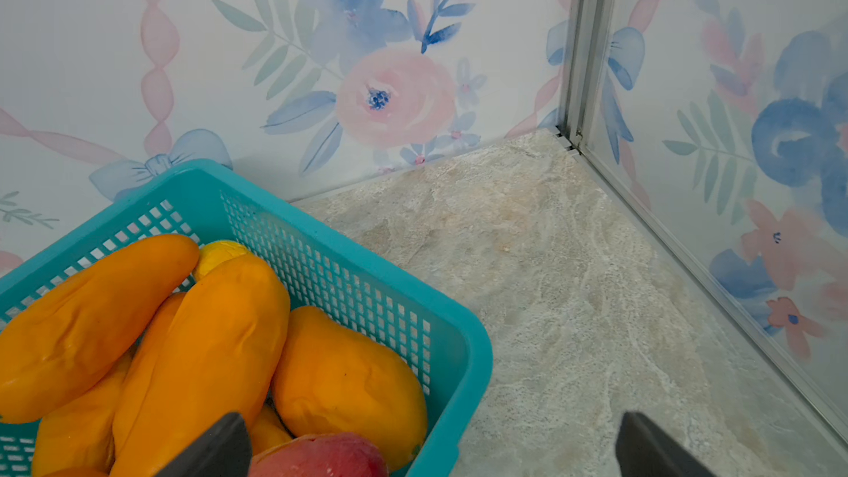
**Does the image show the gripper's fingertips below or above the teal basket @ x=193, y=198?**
Below.

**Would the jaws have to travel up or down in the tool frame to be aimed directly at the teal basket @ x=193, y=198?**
Down.

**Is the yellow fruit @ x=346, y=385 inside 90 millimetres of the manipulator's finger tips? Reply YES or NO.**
NO.

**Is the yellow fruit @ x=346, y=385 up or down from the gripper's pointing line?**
Down.

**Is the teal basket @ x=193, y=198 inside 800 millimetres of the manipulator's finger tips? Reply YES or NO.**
YES.

